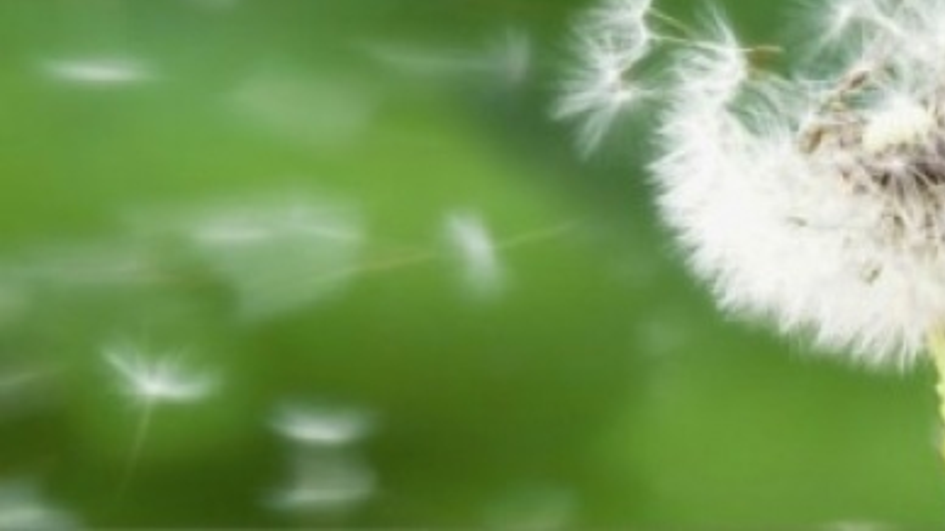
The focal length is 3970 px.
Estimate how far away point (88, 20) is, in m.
0.424
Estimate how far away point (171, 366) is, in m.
0.413
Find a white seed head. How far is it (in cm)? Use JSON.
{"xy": [912, 149], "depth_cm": 30.3}
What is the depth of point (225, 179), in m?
0.421
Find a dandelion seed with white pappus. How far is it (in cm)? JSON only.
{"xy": [154, 388], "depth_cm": 41.7}
